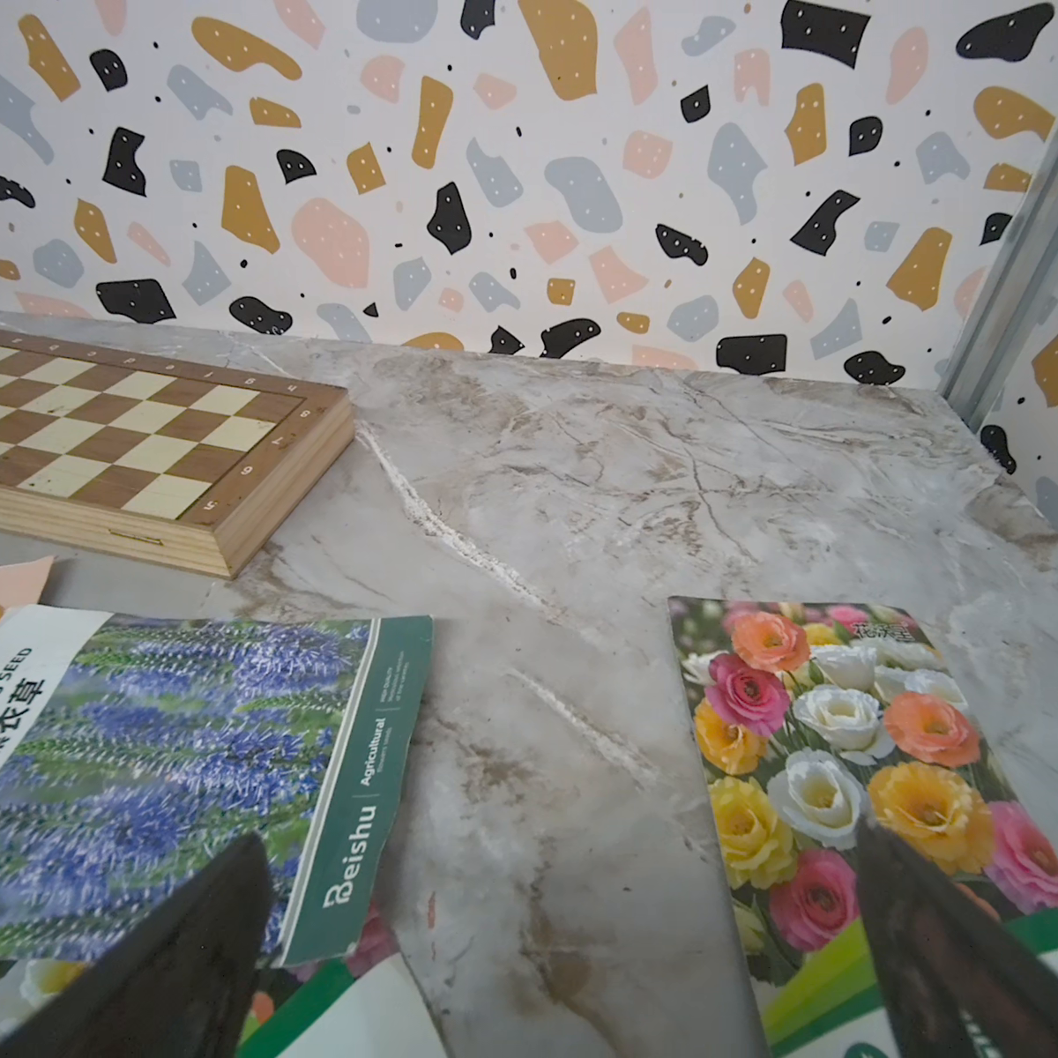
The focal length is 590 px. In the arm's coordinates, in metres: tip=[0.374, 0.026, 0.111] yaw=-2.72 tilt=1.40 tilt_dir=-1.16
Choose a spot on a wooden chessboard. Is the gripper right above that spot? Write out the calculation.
Wooden chessboard: pixel (52, 431)
Going straight down, the gripper lands at: (539, 1056)
Offset right in the image ≈ -0.250 m
Offset up in the image ≈ 0.208 m
Image right, in the arm's axes = (cos(yaw), sin(yaw)) = (cos(-2.72), sin(-2.72)) = (-0.912, -0.409)
Image up, in the arm's axes = (-sin(yaw), cos(yaw)) = (0.409, -0.912)
Move = offset right · image right + offset up · image up = -0.250 · (-0.912, -0.409) + 0.208 · (0.409, -0.912) = (0.313, -0.087) m
New position = tip + move = (0.374, 0.026) + (0.313, -0.087) = (0.687, -0.061) m
Length of the move = √(0.313² + (-0.087)²) = 0.325 m
Lined up (within 0.02 m)? 0.325 ≥ 0.02, so no
